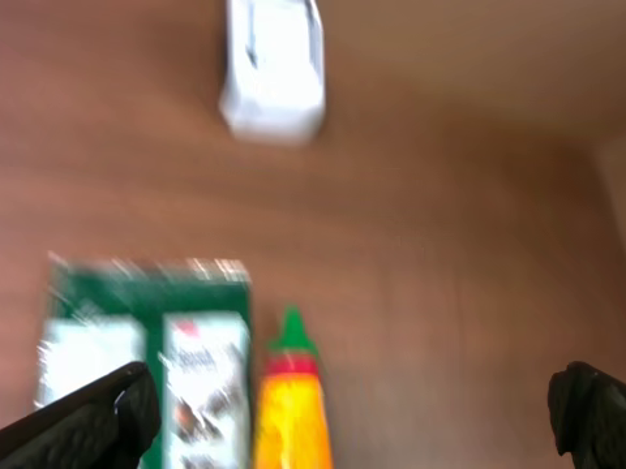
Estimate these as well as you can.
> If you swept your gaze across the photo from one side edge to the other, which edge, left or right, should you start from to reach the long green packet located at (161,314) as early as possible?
Left.
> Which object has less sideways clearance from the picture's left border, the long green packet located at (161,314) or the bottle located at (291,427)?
The long green packet.
